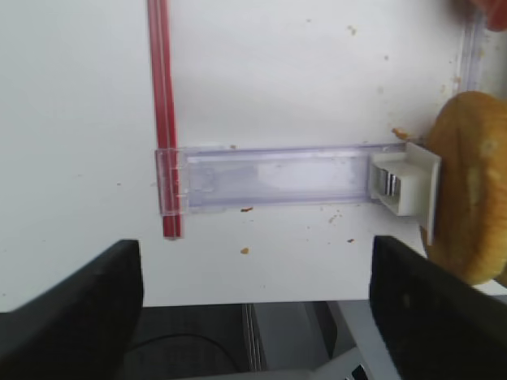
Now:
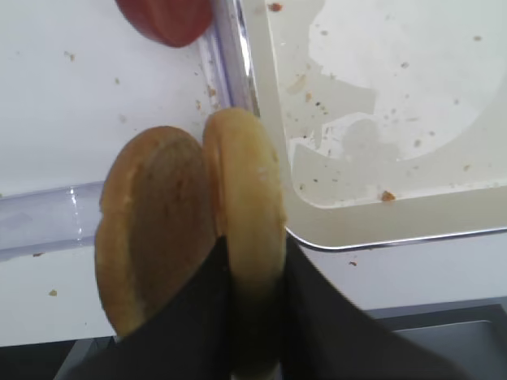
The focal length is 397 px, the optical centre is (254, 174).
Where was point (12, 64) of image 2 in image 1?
[298, 29]
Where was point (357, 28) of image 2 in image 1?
out of view
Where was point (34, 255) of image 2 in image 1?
[242, 210]
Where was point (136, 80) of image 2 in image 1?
[399, 60]
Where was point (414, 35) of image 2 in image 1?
out of view
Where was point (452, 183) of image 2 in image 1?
out of view
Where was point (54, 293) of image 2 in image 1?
[246, 251]
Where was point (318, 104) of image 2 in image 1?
out of view
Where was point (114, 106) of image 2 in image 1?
[372, 80]
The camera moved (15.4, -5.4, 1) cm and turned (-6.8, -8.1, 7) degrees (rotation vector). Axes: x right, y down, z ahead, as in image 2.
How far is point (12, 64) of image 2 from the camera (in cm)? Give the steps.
In image 1: (298, 29)
Lens distortion: small
Corrected for the turn = (298, 29) rotated by (6.8, 8.1, -7) degrees = (337, -40)
Disparity in x = 337 - 12 = 325 px
Pixels from centre = 337 - 254 = 83 px
Depth = (focal length · move right - pixels from centre · move ahead) / disparity = (397 · 15.4 - 83 · 1) / 325 = (6113.8 - 83) / 325 = 6030.8 / 325 = 18.6 cm
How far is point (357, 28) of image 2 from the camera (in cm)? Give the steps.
In image 1: out of view, so can't triangulate
Depth ≈ 17.1 cm
